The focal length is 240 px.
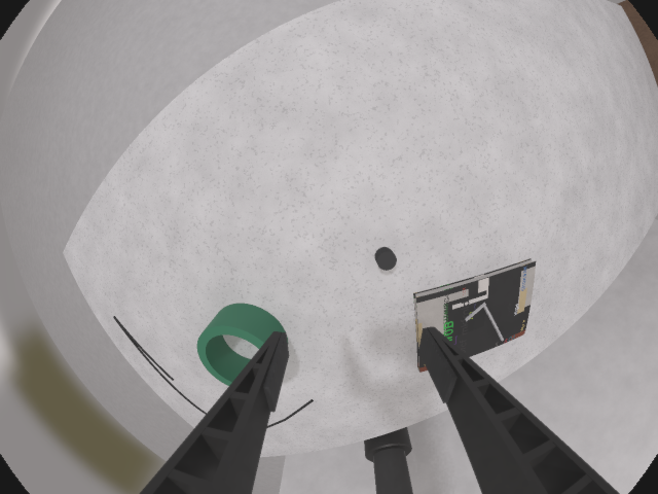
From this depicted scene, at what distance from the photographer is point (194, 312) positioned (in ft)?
0.876

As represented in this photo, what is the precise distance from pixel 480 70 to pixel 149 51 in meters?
1.730

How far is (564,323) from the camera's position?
0.264 meters

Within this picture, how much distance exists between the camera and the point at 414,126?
202 millimetres

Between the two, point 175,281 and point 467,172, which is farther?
point 175,281

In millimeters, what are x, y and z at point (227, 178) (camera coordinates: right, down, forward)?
(-102, -69, 222)

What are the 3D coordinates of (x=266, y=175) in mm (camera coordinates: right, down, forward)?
(-60, -69, 220)

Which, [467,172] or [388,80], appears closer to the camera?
[388,80]

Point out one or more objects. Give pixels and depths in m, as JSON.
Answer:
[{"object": "cap", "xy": [386, 258], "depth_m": 0.223}, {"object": "book", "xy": [467, 296], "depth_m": 0.238}, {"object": "hex key", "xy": [488, 314], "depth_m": 0.240}]

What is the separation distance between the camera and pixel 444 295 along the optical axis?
0.238 metres

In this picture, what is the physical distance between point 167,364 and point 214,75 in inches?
16.40

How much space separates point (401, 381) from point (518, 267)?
0.214 m

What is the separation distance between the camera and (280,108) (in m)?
0.202

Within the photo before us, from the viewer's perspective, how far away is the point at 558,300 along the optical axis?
25.1 centimetres

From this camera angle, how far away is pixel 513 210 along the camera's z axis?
220 mm

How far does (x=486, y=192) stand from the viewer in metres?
0.216

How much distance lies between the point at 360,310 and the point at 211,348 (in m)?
0.178

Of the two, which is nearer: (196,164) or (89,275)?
(196,164)
